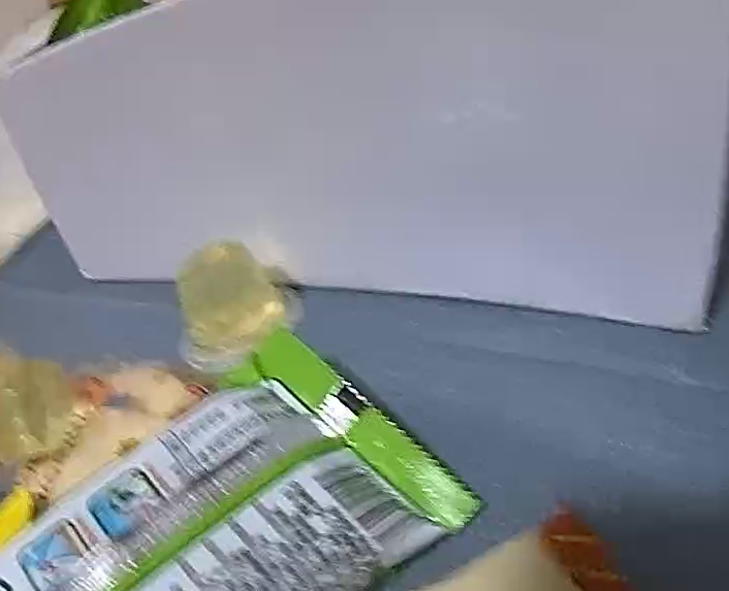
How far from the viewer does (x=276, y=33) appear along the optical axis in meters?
0.175

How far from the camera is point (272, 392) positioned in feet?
0.557

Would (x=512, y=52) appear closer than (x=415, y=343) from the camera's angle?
Yes

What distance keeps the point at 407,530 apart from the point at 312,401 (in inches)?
1.73

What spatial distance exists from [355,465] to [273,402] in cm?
2.9

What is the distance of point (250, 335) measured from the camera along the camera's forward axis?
222mm

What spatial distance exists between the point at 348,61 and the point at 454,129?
0.036 meters

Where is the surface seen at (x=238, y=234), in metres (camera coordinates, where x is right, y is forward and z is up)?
(-0.048, 0.240, 0.025)

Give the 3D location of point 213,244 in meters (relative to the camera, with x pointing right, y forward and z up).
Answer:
(-0.055, 0.227, 0.020)

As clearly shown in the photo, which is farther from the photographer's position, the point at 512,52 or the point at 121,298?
the point at 121,298

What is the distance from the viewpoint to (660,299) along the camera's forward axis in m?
0.179

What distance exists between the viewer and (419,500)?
0.490 feet

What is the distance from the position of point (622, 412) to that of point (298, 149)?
0.127 meters

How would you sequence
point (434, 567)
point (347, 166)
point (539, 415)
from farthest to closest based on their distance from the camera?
1. point (347, 166)
2. point (539, 415)
3. point (434, 567)

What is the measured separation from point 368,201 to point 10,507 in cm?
14.6

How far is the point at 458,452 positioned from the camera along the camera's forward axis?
0.542 ft

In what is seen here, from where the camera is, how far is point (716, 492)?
0.136m

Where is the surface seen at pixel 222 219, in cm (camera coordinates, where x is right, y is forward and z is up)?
(-5.4, 23.7, 3.1)

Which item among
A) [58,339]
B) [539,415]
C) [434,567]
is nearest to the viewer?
[434,567]

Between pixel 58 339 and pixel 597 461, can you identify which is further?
pixel 58 339

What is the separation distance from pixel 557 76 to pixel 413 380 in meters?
0.098

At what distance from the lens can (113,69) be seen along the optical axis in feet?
0.678

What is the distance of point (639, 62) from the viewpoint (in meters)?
0.138
